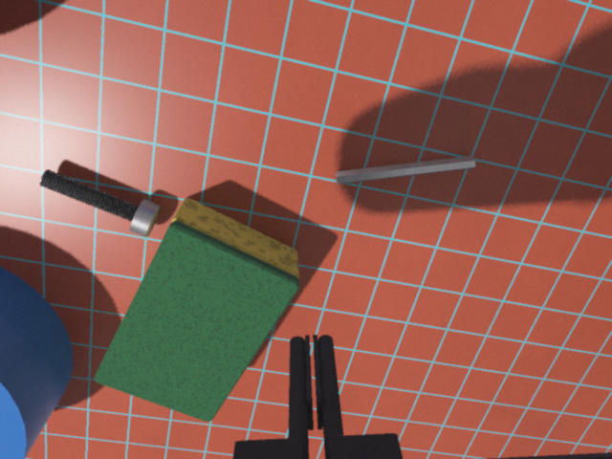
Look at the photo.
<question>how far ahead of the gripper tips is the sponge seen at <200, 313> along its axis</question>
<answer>That'd be 5.1 centimeters.</answer>
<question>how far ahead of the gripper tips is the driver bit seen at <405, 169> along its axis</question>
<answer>That'd be 8.2 centimeters.</answer>
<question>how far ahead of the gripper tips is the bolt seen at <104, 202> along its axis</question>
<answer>That'd be 7.3 centimeters.</answer>
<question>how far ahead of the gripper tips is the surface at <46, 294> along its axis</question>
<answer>That'd be 8.1 centimeters.</answer>
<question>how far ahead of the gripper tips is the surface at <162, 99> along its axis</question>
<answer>That'd be 8.5 centimeters.</answer>
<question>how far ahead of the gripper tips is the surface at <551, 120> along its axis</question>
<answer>That'd be 8.9 centimeters.</answer>
